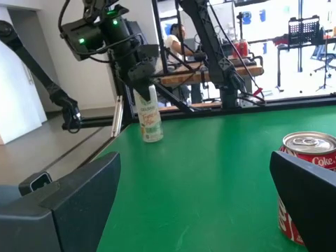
Prompt: Project the fingertip-to-red can seen at (327, 160) vector onto the approach axis: how long is it?
Response: Roughly 9cm.

Prompt: For alignment with the red can seen at (327, 160), would you move the gripper left or right?
Response: Right.

